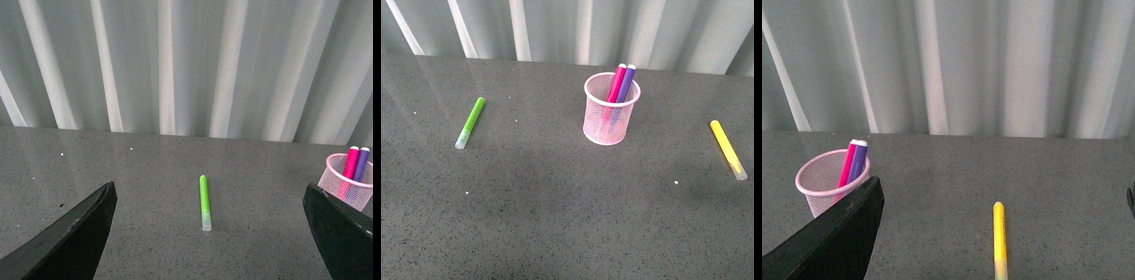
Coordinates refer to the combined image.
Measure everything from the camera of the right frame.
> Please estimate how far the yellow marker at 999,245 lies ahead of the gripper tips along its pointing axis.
The yellow marker at 999,245 is 18 cm ahead.
